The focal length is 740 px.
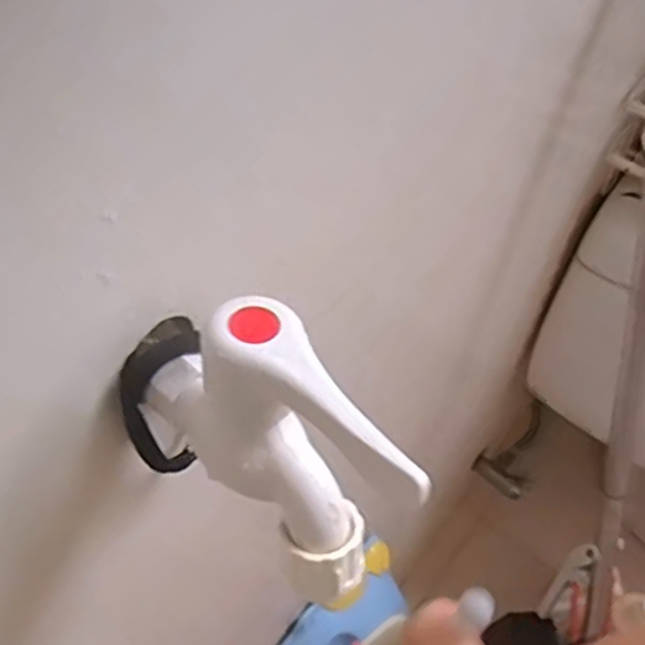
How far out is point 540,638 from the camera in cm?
84.1

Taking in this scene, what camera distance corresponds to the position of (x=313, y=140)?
99.5 centimetres

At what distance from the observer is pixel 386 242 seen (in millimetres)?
1026

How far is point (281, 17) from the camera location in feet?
3.04

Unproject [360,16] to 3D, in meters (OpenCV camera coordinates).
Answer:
(0.046, -0.366, 0.886)

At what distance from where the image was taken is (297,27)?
92.6 centimetres

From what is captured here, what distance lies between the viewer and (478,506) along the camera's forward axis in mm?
1077

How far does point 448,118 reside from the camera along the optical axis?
90.3 cm

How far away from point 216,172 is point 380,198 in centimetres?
23.8

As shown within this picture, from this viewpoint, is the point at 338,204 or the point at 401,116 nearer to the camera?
the point at 401,116

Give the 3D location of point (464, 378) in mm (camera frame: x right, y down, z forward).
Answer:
(196, 77, 1021)

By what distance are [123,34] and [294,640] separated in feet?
2.56

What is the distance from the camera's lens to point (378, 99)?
0.94m

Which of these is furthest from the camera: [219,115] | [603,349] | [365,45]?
[219,115]

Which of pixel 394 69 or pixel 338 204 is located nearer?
pixel 394 69

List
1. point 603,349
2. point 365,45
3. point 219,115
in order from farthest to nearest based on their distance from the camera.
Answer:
point 219,115, point 365,45, point 603,349

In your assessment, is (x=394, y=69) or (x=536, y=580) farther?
(x=536, y=580)

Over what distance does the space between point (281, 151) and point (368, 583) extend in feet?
1.95

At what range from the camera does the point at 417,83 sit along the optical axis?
904 mm

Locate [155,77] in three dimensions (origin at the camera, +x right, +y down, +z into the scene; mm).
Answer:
(-226, -332, 1002)

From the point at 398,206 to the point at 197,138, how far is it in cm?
29.5

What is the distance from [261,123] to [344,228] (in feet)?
0.60

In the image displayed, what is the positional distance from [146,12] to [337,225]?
1.223 ft
